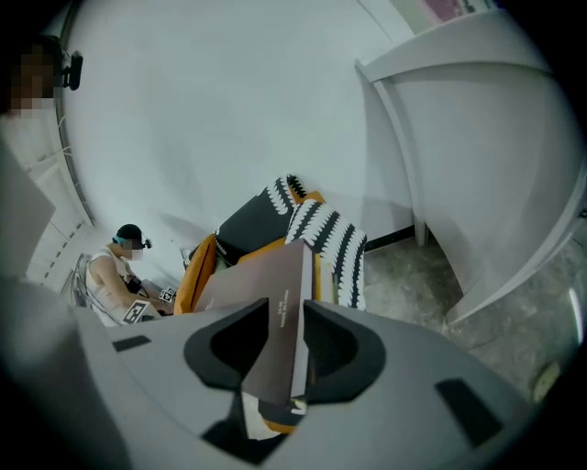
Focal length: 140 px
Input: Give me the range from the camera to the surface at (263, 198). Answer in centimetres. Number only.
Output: 53.7
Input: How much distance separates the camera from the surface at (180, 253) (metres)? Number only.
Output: 1.168
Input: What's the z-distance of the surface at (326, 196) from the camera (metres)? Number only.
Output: 0.551
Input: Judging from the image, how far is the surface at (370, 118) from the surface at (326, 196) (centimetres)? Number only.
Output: 32.2
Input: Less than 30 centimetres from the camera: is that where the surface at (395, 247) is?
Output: no
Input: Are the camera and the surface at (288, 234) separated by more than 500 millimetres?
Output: no
